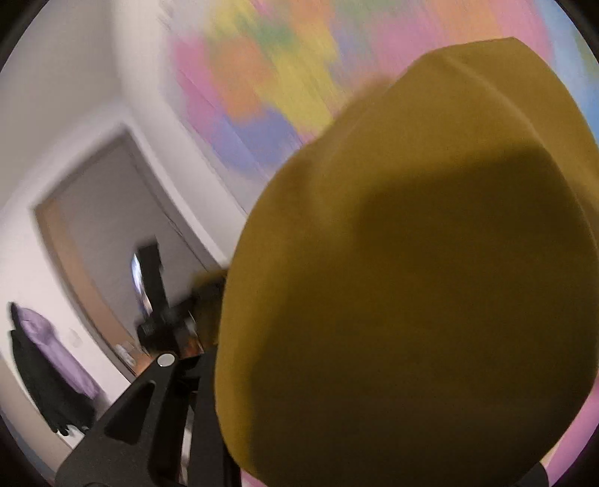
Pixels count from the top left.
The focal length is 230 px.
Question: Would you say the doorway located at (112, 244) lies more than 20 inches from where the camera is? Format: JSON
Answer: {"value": true}

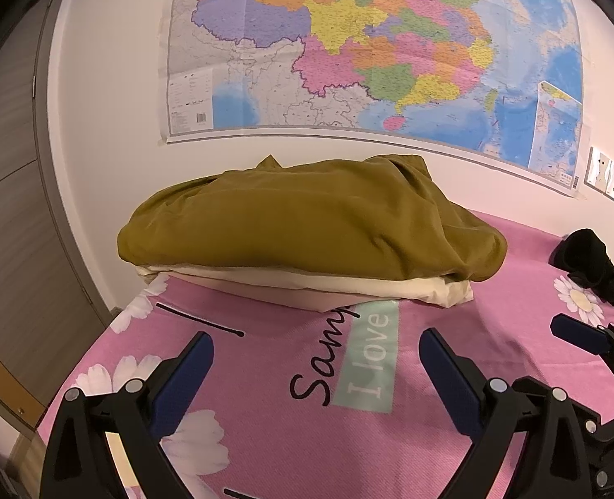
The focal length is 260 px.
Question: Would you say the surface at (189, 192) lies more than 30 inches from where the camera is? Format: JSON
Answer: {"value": false}

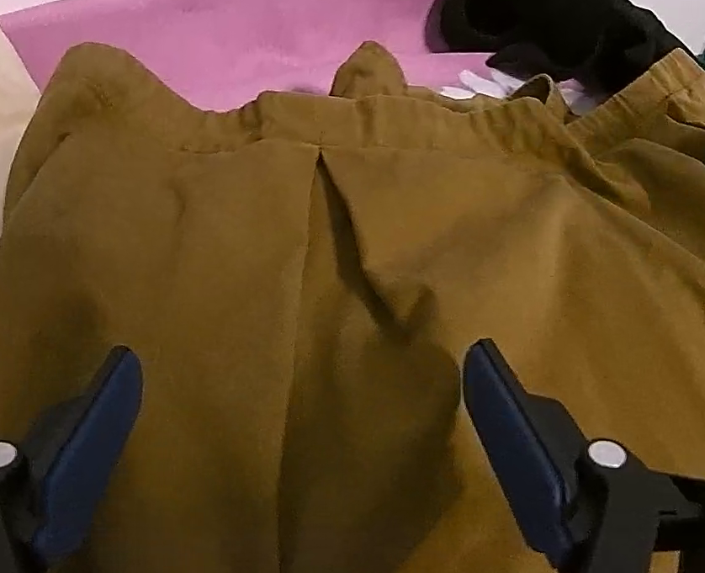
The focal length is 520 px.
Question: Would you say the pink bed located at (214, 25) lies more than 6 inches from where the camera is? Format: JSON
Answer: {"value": true}

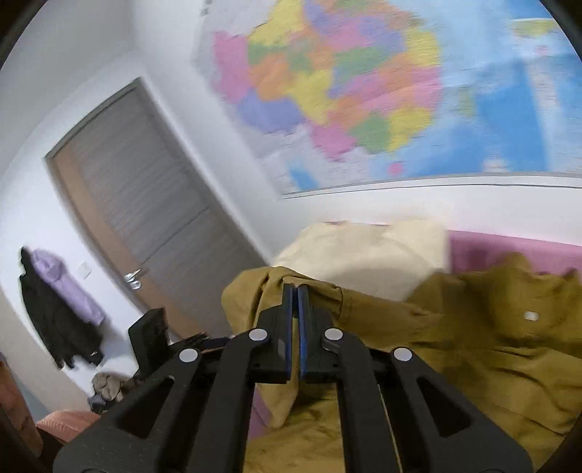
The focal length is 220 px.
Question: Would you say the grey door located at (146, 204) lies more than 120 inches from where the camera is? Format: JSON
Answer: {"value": false}

